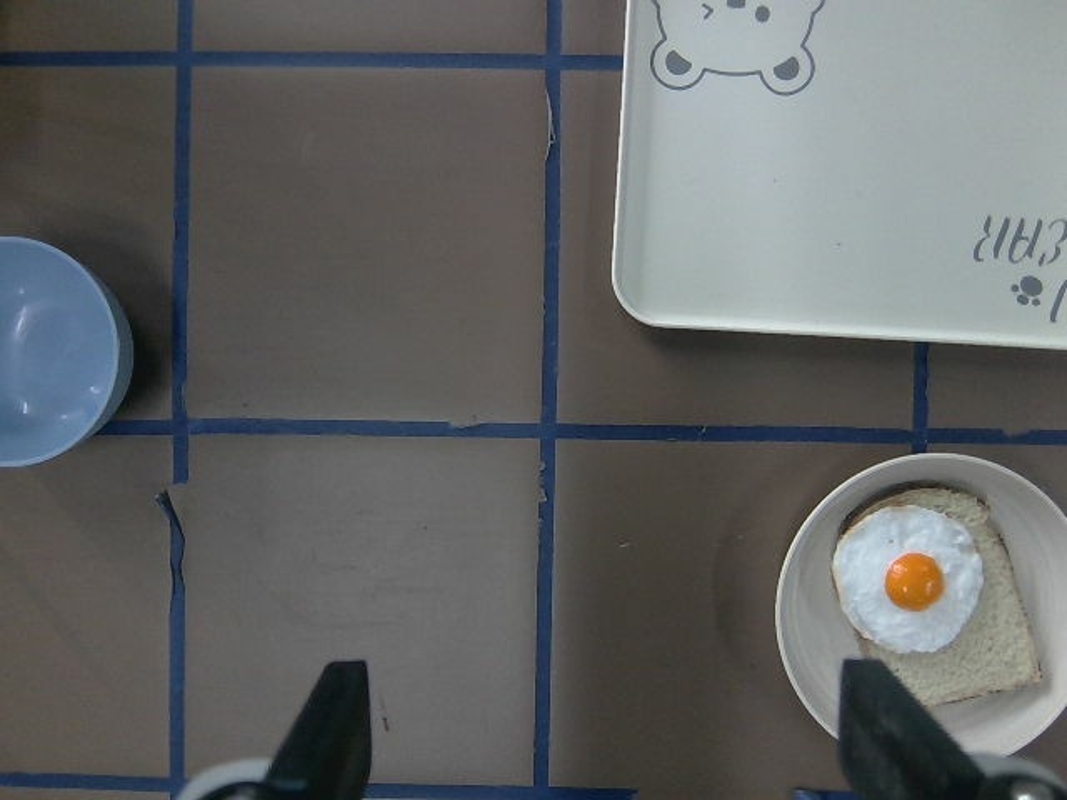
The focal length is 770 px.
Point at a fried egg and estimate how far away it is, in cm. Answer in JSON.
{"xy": [906, 562], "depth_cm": 47.3}
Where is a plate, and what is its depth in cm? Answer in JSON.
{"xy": [997, 724], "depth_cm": 48.5}
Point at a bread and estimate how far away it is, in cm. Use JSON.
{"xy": [991, 657], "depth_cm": 48.2}
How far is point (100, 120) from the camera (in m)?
0.50
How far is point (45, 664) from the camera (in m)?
0.51
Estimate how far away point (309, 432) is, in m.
0.51
